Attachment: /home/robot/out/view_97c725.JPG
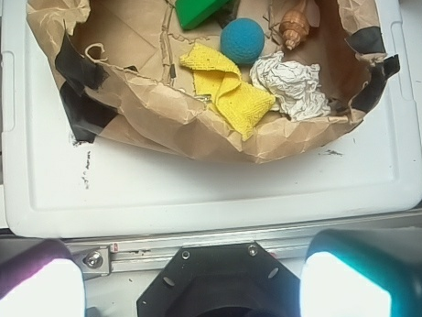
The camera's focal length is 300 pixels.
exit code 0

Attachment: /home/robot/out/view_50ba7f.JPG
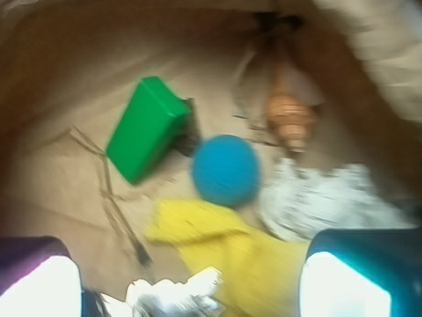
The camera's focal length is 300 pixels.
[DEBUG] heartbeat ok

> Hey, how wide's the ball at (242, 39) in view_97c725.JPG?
4.1 cm.
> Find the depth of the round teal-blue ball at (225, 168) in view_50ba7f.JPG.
16.9 cm.
